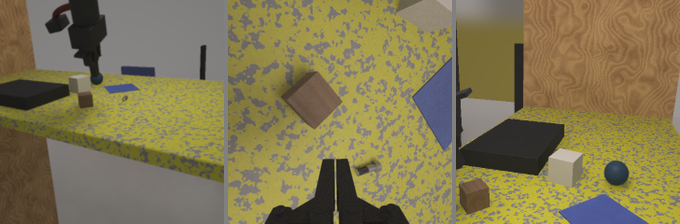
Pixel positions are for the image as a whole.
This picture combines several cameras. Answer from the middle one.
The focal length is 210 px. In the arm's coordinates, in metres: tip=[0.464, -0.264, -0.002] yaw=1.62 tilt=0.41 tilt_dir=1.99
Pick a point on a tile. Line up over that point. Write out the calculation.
Tile: at (449, 100)
Going straight down, the gripper lands at: (303, 137)
Offset right in the picture ≈ 0.184 m
Offset up in the picture ≈ 0.026 m
Picture right, in the arm's axes = (cos(yaw), sin(yaw)) = (cos(1.62), sin(1.62)) = (-0.049, 0.999)
Picture up, in the arm's axes = (-sin(yaw), cos(yaw)) = (-0.999, -0.049)
Move = offset right * picture right + offset up * picture up = 0.184 * (-0.049, 0.999) + 0.026 * (-0.999, -0.049) = (-0.035, 0.183) m
New position = tip + move = (0.464, -0.264) + (-0.035, 0.183) = (0.429, -0.081) m
Length of the move = sqrt((-0.035)^2 + 0.183^2) = 0.186 m
Lined up already (within 0.02 m)? 0.186 >= 0.02, so no
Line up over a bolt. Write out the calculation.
Bolt: at (369, 168)
Going straight down, the gripper lands at: (303, 137)
Offset right in the picture ≈ 0.067 m
Offset up in the picture ≈ -0.039 m
Picture right, in the arm's axes = (cos(yaw), sin(yaw)) = (cos(1.62), sin(1.62)) = (-0.049, 0.999)
Picture up, in the arm's axes = (-sin(yaw), cos(yaw)) = (-0.999, -0.049)
Move = offset right * picture right + offset up * picture up = 0.067 * (-0.049, 0.999) + (-0.039) * (-0.999, -0.049) = (0.036, 0.069) m
New position = tip + move = (0.464, -0.264) + (0.036, 0.069) = (0.500, -0.195) m
Length of the move = sqrt(0.036^2 + 0.069^2) = 0.078 m
Lined up already (within 0.02 m)? 0.078 >= 0.02, so no
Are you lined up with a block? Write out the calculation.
Block: at (312, 99)
Going straight down, the gripper lands at: (303, 137)
Offset right in the picture ≈ 0.001 m
Offset up in the picture ≈ 0.039 m
Picture right, in the arm's axes = (cos(yaw), sin(yaw)) = (cos(1.62), sin(1.62)) = (-0.049, 0.999)
Picture up, in the arm's axes = (-sin(yaw), cos(yaw)) = (-0.999, -0.049)
Move = offset right * picture right + offset up * picture up = 0.001 * (-0.049, 0.999) + 0.039 * (-0.999, -0.049) = (-0.039, -0.001) m
New position = tip + move = (0.464, -0.264) + (-0.039, -0.001) = (0.425, -0.265) m
Length of the move = sqrt((-0.039)^2 + (-0.001)^2) = 0.039 m
Lined up (within 0.02 m)? 0.039 >= 0.02, so no
